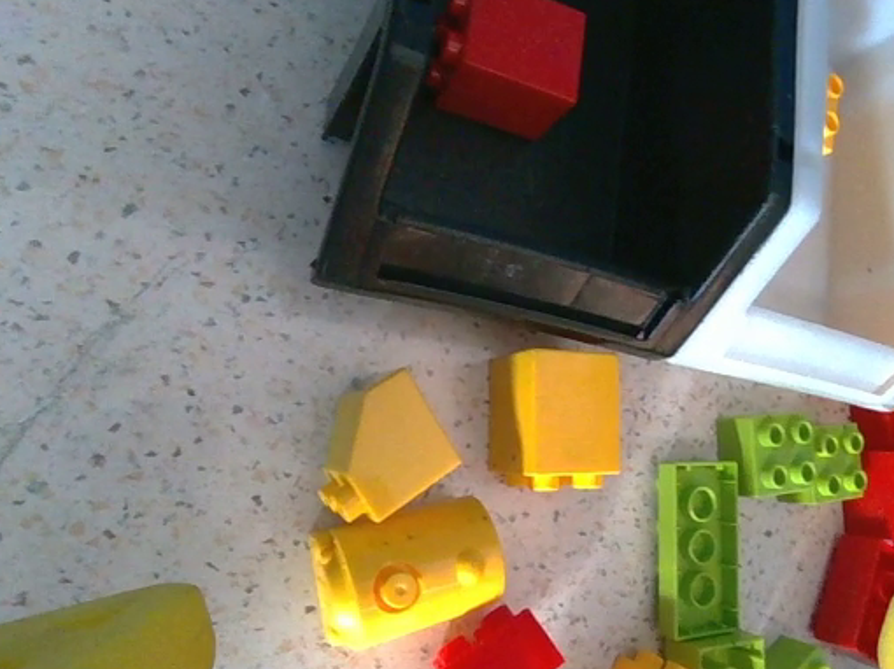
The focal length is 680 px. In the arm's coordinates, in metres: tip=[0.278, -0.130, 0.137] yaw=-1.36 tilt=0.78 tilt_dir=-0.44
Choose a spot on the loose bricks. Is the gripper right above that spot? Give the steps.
Loose bricks: pixel (700, 540)
Spot straight below the gripper: (349, 541)
Gap right in the picture ≈ 0.137 m
Gap up in the picture ≈ -0.009 m
Picture right, in the arm's axes = (cos(yaw), sin(yaw)) = (cos(-1.36), sin(-1.36)) = (0.209, -0.978)
Picture up, in the arm's axes = (-sin(yaw), cos(yaw)) = (0.978, 0.209)
Move = gap right · picture right + gap up · picture up = 0.137 · (0.209, -0.978) + (-0.009) · (0.978, 0.209) = (0.020, -0.136) m
New position = tip + move = (0.278, -0.130) + (0.020, -0.136) = (0.298, -0.266) m
Length of the move = √(0.020² + (-0.136)²) = 0.137 m
Lined up (within 0.02 m)? 0.137 ≥ 0.02, so no
